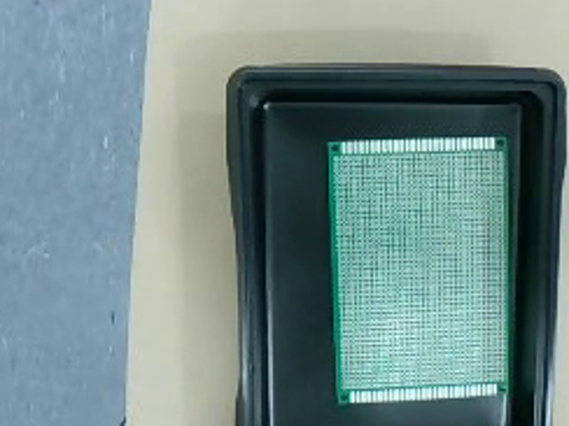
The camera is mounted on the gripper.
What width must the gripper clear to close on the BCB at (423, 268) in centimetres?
7.9cm
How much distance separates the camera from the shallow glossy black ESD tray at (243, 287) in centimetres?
33.8cm
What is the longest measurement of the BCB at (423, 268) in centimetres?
11.9cm
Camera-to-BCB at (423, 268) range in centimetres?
37.1cm
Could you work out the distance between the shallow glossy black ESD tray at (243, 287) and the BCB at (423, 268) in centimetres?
8.3cm
